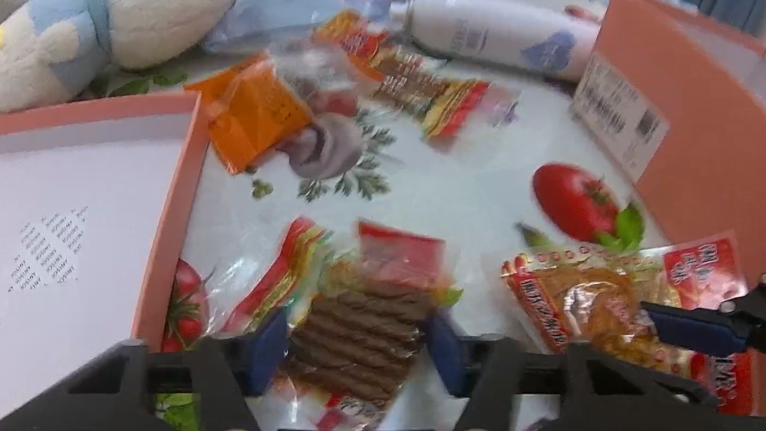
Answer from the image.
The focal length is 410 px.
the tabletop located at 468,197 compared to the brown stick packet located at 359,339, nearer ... brown stick packet
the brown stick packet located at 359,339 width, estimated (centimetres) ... 5
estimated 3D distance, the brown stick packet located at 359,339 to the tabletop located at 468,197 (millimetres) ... 117
